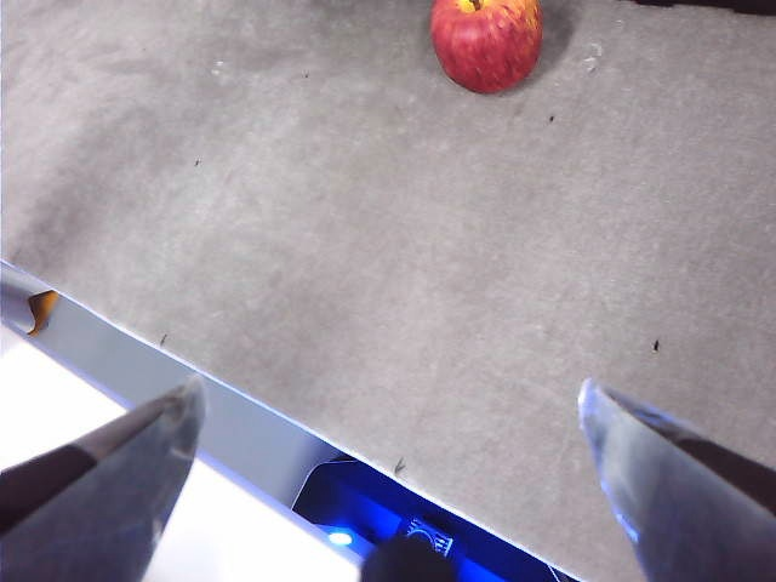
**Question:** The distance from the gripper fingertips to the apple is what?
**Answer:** Approx. 27.8 centimeters

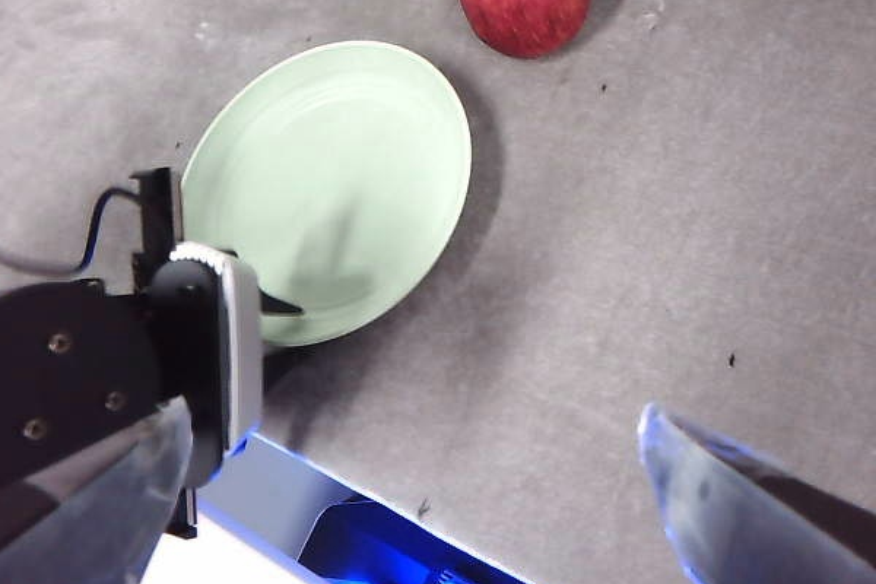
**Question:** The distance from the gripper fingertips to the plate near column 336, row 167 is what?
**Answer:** Approx. 31.3 centimeters

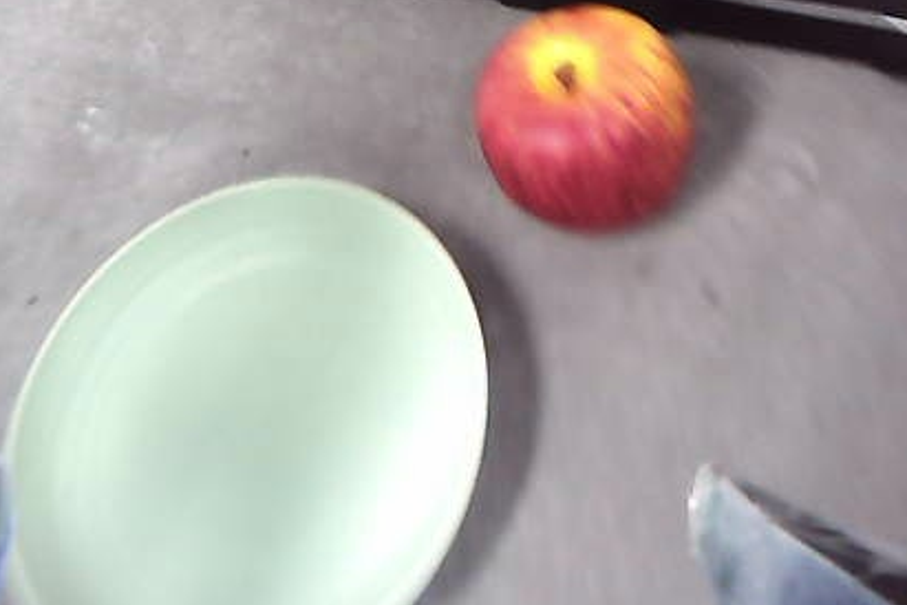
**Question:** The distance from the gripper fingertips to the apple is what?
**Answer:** Approx. 21.2 centimeters

